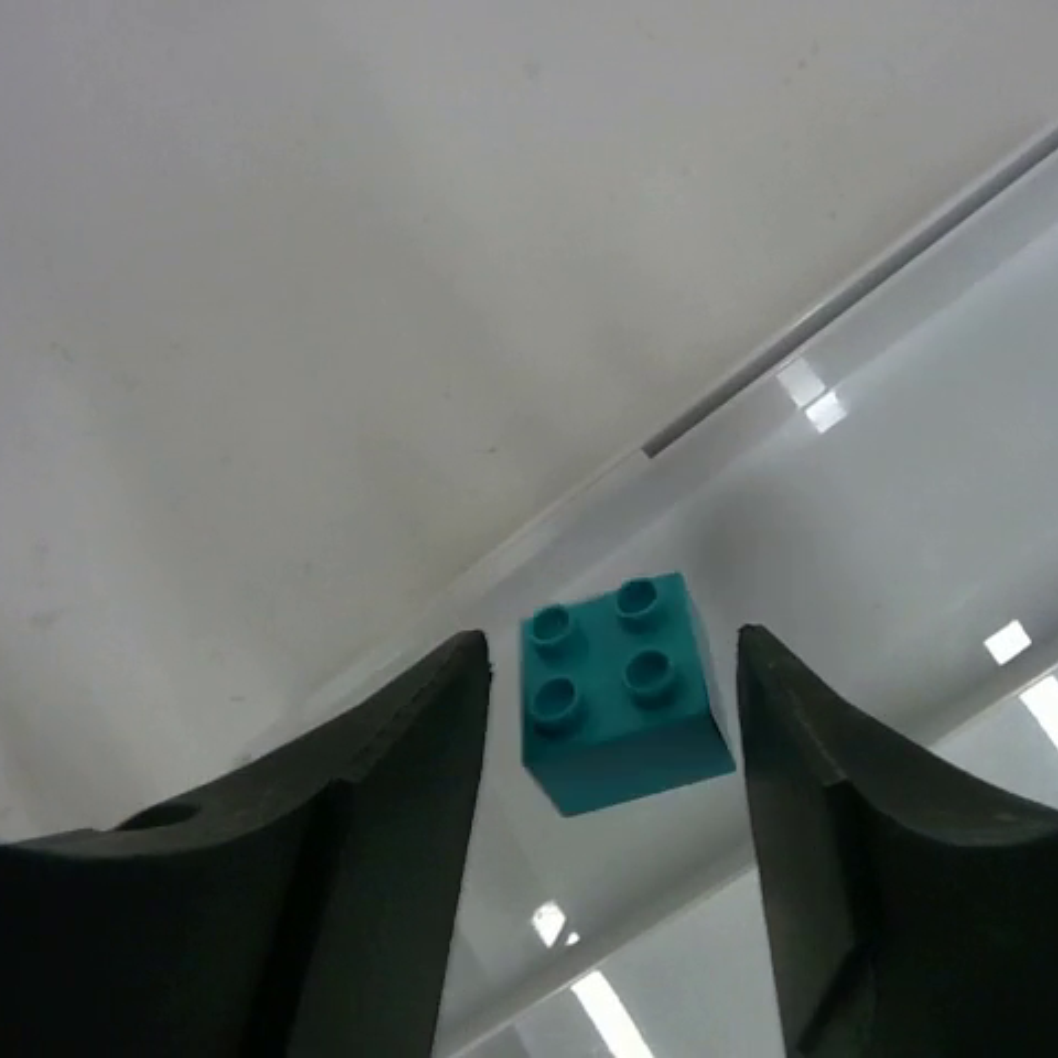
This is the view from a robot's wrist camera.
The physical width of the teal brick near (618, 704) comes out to 3 centimetres.
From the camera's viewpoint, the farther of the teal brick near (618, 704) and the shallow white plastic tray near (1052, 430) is the shallow white plastic tray.
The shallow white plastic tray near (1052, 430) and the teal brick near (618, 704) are 12 centimetres apart.
